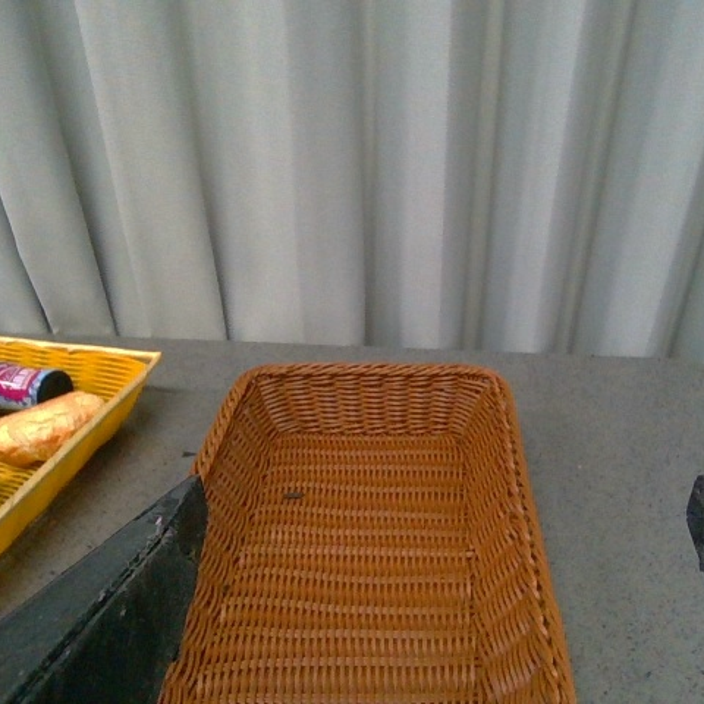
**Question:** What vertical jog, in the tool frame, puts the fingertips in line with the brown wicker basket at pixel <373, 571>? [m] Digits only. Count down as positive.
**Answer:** 0.261

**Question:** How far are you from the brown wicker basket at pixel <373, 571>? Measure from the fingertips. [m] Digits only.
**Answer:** 0.330

